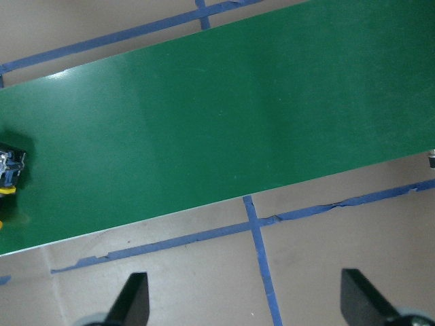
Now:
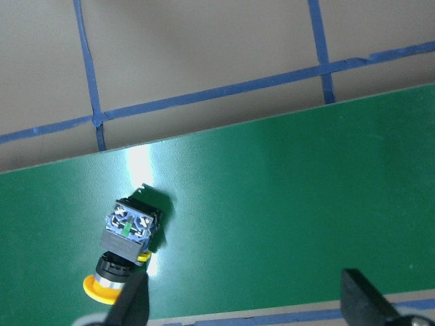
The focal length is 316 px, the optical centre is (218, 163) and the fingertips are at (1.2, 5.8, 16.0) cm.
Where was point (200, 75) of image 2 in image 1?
[91, 24]
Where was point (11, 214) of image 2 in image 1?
out of view
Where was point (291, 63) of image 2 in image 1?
[173, 9]
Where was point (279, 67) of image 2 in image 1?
[162, 13]
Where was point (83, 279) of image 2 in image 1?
out of view
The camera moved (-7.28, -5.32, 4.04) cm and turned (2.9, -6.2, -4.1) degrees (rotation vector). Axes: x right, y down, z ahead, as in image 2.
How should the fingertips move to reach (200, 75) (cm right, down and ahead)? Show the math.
Match in image 1: (91, 24)
Lens distortion: small
Corrected for the turn = (91, 24) rotated by (-2.9, 6.2, 4.1) degrees = (140, 40)
Parallax in x = 140 − 200 = -60 px
Pixels from centre = 140 − 218 = -78 px
Depth = (focal length × move right − pixels from centre × move ahead) ÷ parallax = (316 × (-7.28) − (-78) × 4.04) ÷ (-60) = (-2300.48 − (-315.12)) ÷ (-60) = -1985.36 ÷ (-60) = 33.1 cm
Right of the camera ≈ -2.0 cm
Down from the camera ≈ -9.1 cm
Offset = (right, down, depth) − fingertips = (-2.0, -9.1, 33.1) − (1.2, 5.8, 16.0) = (-3.2, -14.9, 17.1) cm
Between the fingers? no
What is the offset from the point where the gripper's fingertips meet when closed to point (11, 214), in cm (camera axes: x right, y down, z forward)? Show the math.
Match in image 1: out of view, so can't triangulate
Depth by eye ≈ 28.8 cm
Right of the camera = (x − centre x) × depth ÷ focal length = (11 − 218) × 28.8 ÷ 316 = -18.9 cm
Down from the camera = (y − centre y) × depth ÷ focal length = (214 − 163) × 28.8 ÷ 316 = 4.6 cm
Offset = (right, down, depth) − fingertips = (-18.9, 4.6, 28.8) − (1.2, 5.8, 16.0) = (-20.1, -1.2, 12.8) cm
Between the fingers? no
